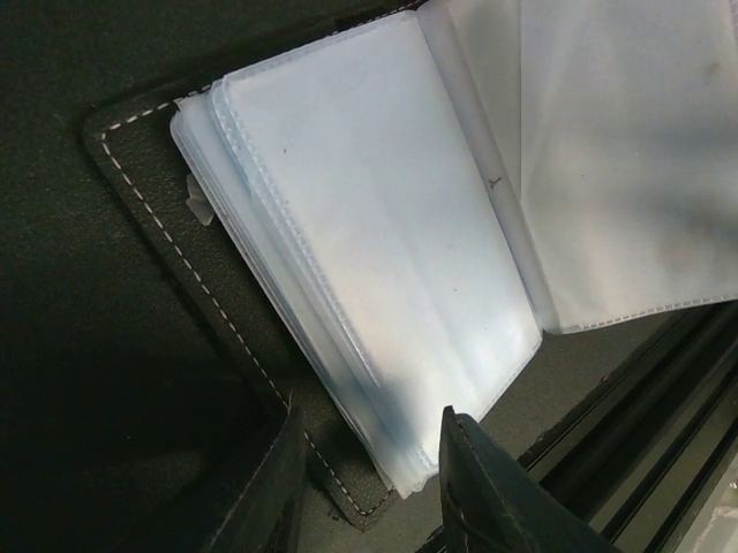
Q1. How far is the point at <23, 509> from where the picture was taken in m? Digits only.
A1. 0.073

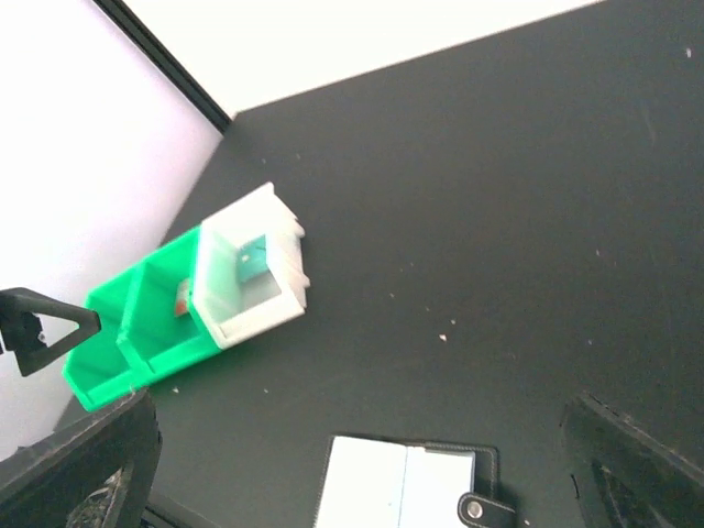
Q2. How far is the point at <453, 20> from where the picture was taken in m? Digits only.
A2. 0.643

